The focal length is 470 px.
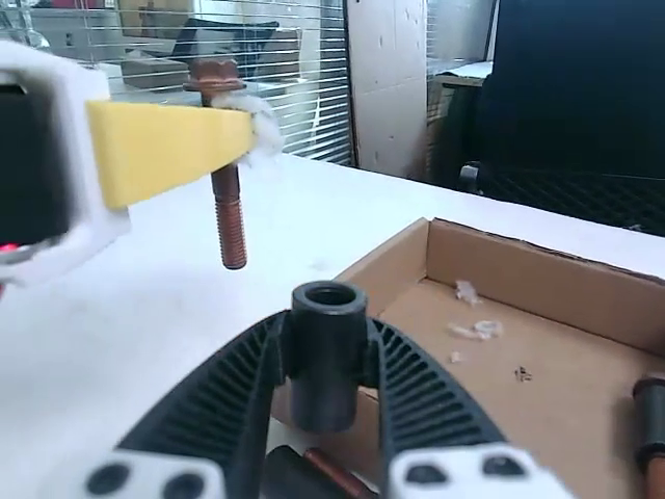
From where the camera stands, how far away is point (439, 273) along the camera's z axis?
332mm

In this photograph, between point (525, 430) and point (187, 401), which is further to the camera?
point (525, 430)

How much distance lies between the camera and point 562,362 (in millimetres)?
261

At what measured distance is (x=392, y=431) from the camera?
8.7 centimetres

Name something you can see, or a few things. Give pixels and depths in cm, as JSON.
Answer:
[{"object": "bolt", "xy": [228, 212], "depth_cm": 17.7}, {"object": "black sleeve", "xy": [325, 365], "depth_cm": 12.3}]

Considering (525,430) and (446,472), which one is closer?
(446,472)

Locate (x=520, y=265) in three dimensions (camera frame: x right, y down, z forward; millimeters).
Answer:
(115, 10, 297)

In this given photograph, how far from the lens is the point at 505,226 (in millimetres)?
422

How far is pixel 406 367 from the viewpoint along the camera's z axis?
108 millimetres

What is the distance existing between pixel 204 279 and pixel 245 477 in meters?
0.250

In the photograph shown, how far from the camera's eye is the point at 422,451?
0.081 m

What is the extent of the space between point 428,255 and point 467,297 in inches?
1.62

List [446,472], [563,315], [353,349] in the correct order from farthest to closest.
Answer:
[563,315]
[353,349]
[446,472]

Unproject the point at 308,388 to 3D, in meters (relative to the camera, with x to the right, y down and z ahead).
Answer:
(-0.008, 0.037, 0.127)

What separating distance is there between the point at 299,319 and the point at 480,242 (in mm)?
215

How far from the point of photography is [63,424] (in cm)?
20.8

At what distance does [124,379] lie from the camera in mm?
233

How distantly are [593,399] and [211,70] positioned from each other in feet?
0.764
